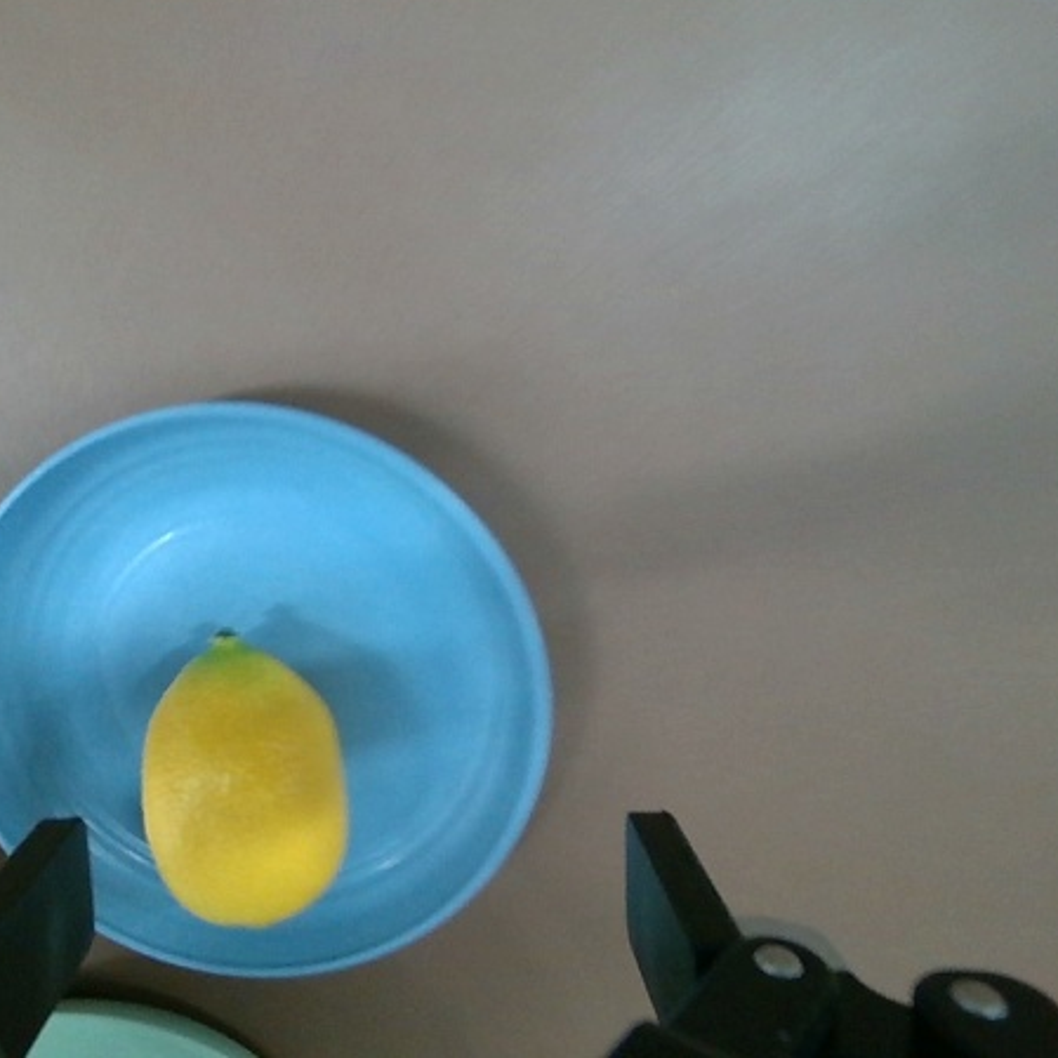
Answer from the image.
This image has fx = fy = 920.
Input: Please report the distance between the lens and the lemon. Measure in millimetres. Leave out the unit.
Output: 257
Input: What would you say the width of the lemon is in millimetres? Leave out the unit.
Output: 59
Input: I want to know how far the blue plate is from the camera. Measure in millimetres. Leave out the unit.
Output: 291
